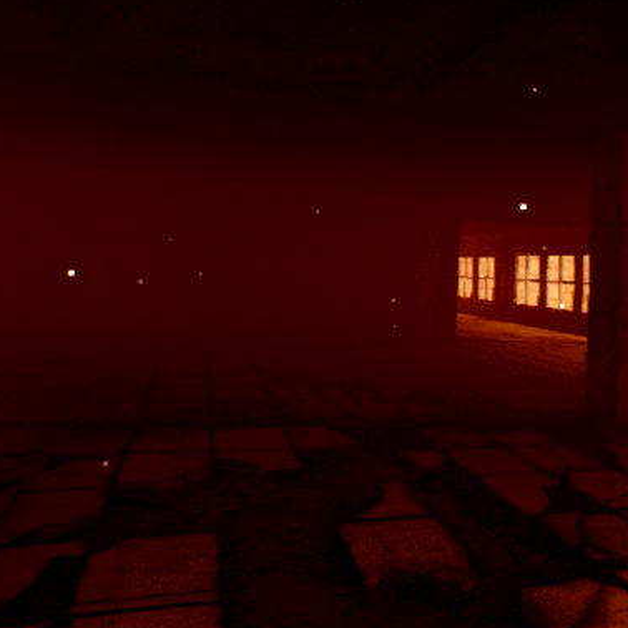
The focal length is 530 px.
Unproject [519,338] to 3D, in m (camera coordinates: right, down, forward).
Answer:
(4.34, 0.45, 11.19)

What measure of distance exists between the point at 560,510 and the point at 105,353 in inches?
223

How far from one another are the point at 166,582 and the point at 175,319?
6.92 m

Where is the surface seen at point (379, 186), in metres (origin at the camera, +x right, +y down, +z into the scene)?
(1.10, -2.15, 8.64)

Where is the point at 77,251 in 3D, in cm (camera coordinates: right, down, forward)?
(-373, -103, 850)

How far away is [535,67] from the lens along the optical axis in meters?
3.36

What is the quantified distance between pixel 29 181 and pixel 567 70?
25.8ft

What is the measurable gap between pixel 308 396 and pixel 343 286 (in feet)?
14.5

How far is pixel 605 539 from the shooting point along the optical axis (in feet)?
9.38

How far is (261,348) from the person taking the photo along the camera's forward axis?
8149 mm

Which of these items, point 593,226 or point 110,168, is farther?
point 110,168

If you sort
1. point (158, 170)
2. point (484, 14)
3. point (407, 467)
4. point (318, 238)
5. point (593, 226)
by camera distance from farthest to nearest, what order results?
point (318, 238) > point (158, 170) > point (593, 226) > point (407, 467) > point (484, 14)

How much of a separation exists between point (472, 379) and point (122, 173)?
6.21 meters

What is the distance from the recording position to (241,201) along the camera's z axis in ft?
29.3

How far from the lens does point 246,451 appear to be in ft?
12.5

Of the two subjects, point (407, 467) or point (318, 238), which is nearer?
point (407, 467)

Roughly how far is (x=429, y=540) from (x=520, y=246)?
13.7 meters

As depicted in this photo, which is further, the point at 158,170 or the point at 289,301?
the point at 289,301

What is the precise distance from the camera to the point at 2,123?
5.82m

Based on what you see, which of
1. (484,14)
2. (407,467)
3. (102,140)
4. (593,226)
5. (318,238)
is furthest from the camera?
(318,238)

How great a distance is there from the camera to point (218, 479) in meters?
3.46

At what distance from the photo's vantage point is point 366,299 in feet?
31.4

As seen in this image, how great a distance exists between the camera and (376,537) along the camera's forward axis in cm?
270
